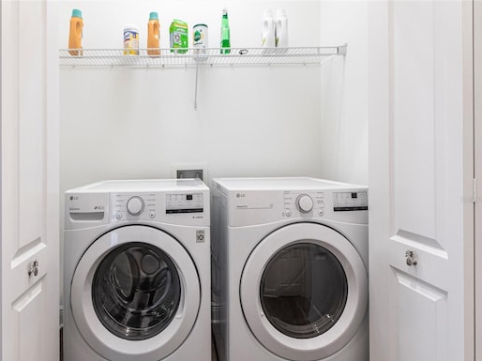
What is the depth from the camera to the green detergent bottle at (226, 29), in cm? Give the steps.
Edges: (225, 9), (225, 54)
Real size parallel to the image plane ~ 24.9 cm
Apparent size = 54 - 9 = 45 px
Focal length ~ 340 px
Distance from the camera = focal length * real size / apparent size = 340 * 24.9 / 45 = 188.1 cm
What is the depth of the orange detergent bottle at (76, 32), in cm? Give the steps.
Edges: (75, 9), (75, 56)
Real size parallel to the image plane ~ 25.4 cm
Apparent size = 56 - 9 = 47 px
Distance from the camera = focal length * real size / apparent size = 340 * 25.4 / 47 = 183.7 cm
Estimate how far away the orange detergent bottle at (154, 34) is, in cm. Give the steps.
Edges: (153, 11), (153, 56)
Real size parallel to the image plane ~ 24.4 cm
Apparent size = 56 - 11 = 45 px
Distance from the camera = focal length * real size / apparent size = 340 * 24.4 / 45 = 184.4 cm
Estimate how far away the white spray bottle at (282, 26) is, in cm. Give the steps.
Edges: (280, 9), (282, 48)
Real size parallel to the image plane ~ 20.9 cm
Apparent size = sqrt((282 - 280)**2 + (48 - 9)**2) = 39 px
Distance from the camera = focal length * real size / apparent size = 340 * 20.9 / 39 = 182.2 cm
